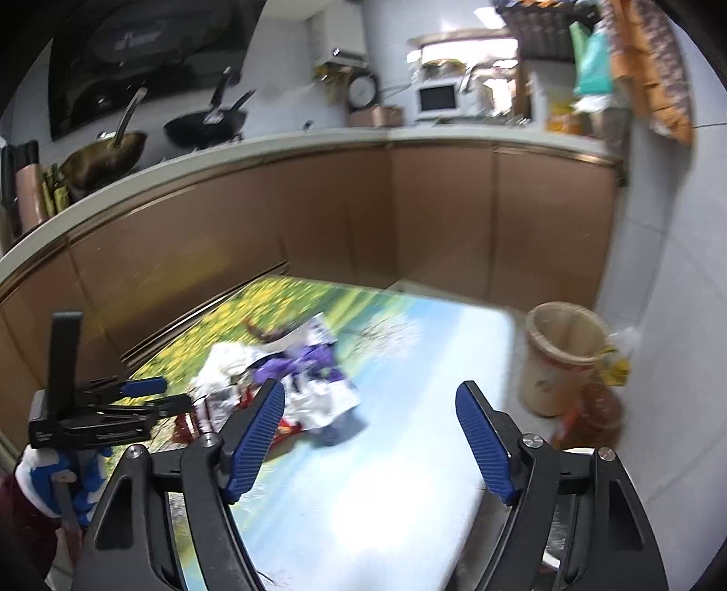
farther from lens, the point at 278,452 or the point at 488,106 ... The point at 488,106.
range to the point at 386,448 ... 0.268 m.
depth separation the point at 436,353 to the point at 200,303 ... 0.262 m.
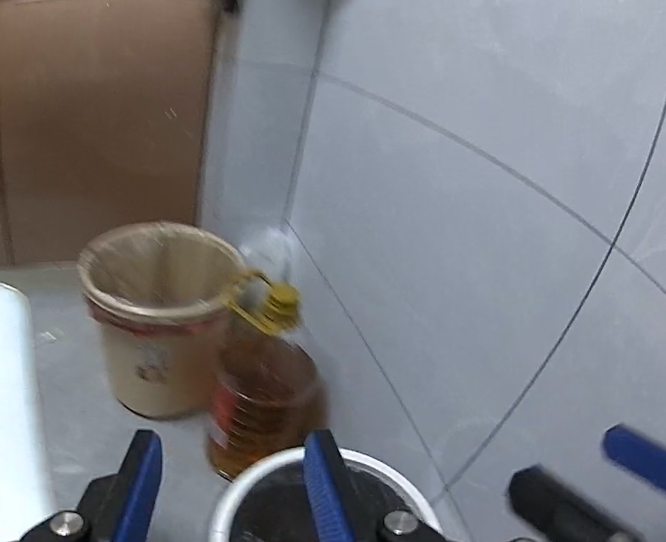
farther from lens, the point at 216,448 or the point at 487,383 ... The point at 216,448.
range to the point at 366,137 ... 0.588 m.
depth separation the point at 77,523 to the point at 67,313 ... 0.812 m.
